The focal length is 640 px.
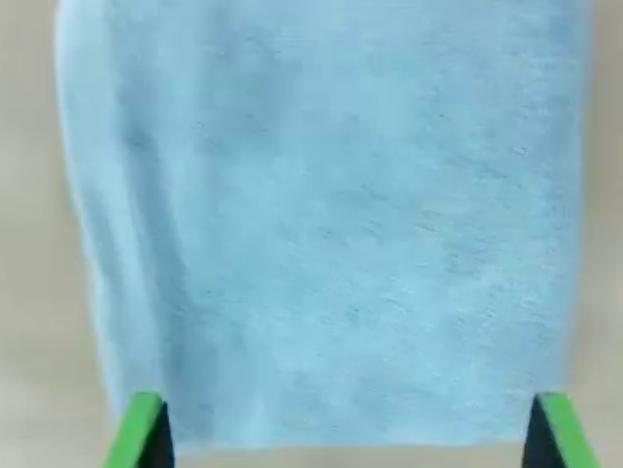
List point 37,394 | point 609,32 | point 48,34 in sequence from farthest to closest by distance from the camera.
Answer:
point 37,394 → point 48,34 → point 609,32

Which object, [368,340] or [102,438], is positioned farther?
[102,438]

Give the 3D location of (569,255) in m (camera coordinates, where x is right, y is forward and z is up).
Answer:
(0.086, 0.202, -0.007)

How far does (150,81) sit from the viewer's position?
20.0 cm

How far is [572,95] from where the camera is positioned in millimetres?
177

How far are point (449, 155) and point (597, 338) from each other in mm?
109

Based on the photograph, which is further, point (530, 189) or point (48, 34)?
point (48, 34)

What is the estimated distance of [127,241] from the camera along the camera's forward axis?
0.719 ft

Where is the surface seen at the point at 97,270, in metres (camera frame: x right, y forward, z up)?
(-0.078, 0.224, -0.013)

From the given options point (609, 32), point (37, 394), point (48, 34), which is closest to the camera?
point (609, 32)

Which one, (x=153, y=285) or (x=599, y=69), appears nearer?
(x=599, y=69)

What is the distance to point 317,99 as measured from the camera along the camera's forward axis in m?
0.193

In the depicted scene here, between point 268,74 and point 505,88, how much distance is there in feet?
0.237

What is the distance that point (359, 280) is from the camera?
220 millimetres

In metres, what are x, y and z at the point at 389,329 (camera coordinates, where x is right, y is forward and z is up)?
(0.028, 0.227, -0.034)

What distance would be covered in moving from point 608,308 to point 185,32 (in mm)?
186

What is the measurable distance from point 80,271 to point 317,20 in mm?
155

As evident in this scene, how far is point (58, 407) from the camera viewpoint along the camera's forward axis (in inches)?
12.29

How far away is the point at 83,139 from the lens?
208 millimetres

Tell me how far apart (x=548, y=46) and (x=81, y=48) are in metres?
0.147

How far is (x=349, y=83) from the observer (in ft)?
0.620

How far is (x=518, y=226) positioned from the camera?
0.200 meters

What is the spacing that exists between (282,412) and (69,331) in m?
0.112
